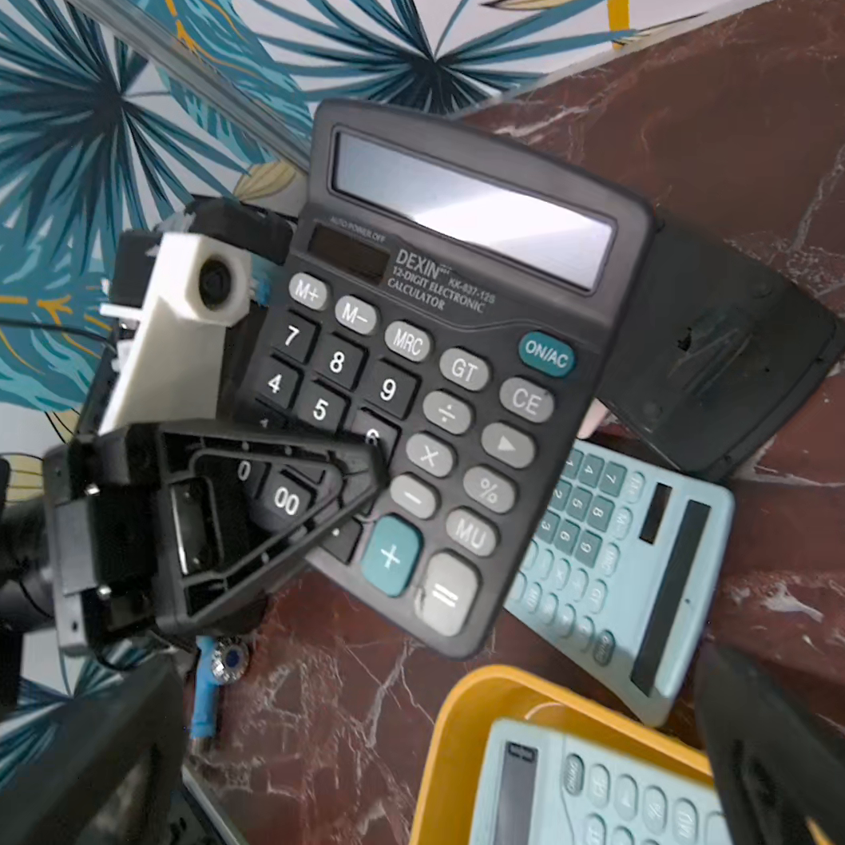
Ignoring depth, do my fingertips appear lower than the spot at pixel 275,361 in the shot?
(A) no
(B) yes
(B)
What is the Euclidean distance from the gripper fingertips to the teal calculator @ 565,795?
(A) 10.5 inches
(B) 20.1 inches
(A)
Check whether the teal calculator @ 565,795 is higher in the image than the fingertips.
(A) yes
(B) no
(B)
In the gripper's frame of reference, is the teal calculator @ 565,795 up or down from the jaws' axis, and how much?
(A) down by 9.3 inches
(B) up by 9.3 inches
(A)
